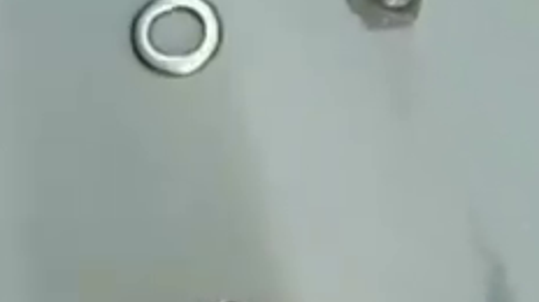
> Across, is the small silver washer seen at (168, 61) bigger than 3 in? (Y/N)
N.
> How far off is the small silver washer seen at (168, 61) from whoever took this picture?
Looks like 0.186 m.
